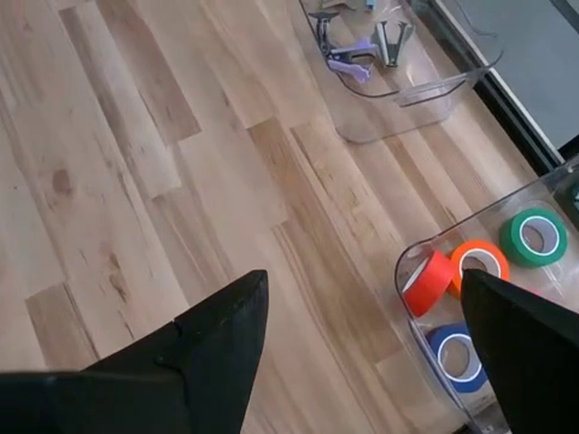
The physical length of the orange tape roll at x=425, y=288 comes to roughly 6 cm.
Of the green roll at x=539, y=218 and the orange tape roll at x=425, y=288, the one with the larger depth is the green roll.
